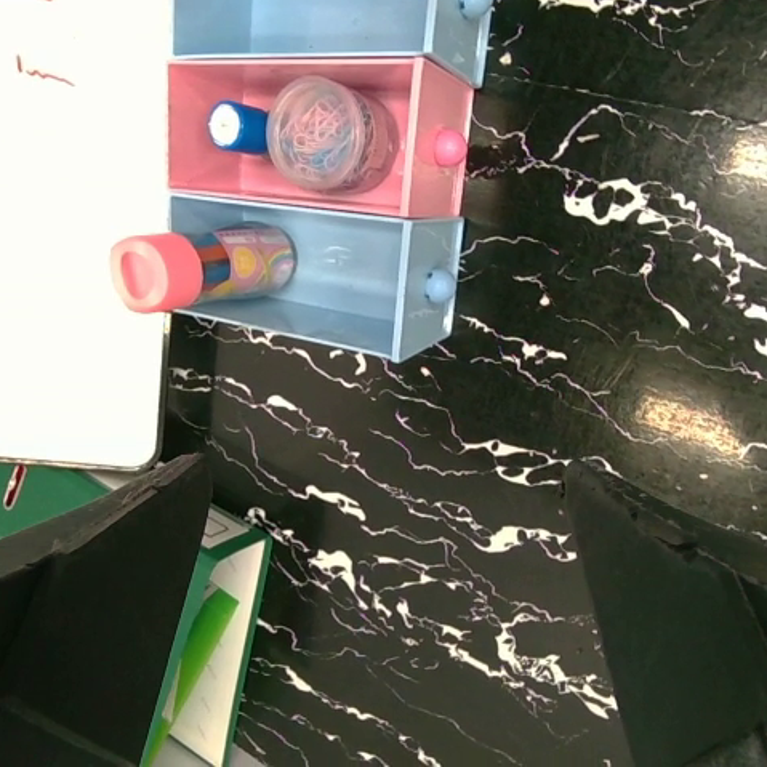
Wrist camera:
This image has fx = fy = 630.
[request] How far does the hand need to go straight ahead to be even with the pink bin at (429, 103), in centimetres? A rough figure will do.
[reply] 23 cm
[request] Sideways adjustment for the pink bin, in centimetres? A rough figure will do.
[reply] right by 2 cm
